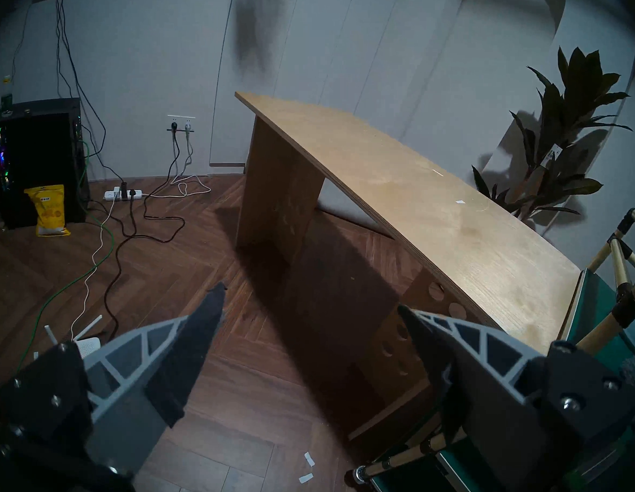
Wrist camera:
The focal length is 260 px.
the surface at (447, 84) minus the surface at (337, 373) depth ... 71.0 cm
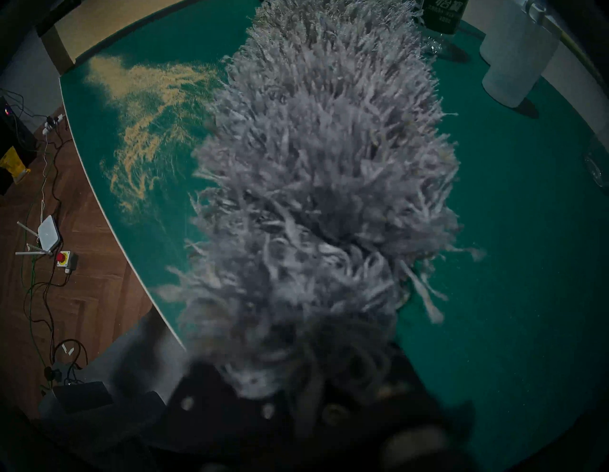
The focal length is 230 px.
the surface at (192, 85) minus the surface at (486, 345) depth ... 7.6 cm
